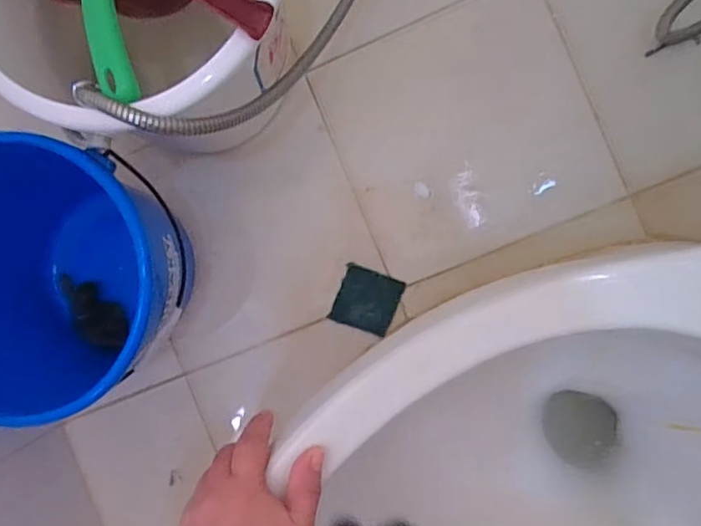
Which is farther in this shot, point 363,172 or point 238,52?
point 363,172

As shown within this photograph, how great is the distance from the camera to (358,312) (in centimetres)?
70.2

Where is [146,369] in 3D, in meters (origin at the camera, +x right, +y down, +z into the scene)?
(-0.272, 0.142, 0.702)

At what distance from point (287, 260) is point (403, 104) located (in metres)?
0.244

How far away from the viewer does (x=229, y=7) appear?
0.414 metres

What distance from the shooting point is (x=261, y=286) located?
722 mm

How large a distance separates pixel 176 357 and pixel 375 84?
0.438m

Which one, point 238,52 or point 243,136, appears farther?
point 243,136

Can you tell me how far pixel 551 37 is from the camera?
69.1 centimetres

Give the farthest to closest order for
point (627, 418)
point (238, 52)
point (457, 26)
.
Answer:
point (457, 26), point (627, 418), point (238, 52)

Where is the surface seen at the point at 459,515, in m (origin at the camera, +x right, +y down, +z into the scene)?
(0.090, 0.213, 0.475)

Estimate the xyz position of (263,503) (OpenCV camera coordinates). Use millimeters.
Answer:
(-50, 138, 309)

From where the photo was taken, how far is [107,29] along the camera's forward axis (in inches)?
16.48

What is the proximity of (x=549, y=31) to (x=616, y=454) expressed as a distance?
0.479m

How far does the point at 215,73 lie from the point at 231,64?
0.046ft

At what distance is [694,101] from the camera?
0.703m

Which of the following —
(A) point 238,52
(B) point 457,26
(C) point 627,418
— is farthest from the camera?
(B) point 457,26

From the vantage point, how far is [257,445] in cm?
33.9

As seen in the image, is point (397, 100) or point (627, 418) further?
point (397, 100)

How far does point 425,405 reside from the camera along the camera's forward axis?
0.496m

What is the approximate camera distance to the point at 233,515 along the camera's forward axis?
0.308 m

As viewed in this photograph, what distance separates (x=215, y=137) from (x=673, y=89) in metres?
0.551

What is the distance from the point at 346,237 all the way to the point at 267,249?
106mm
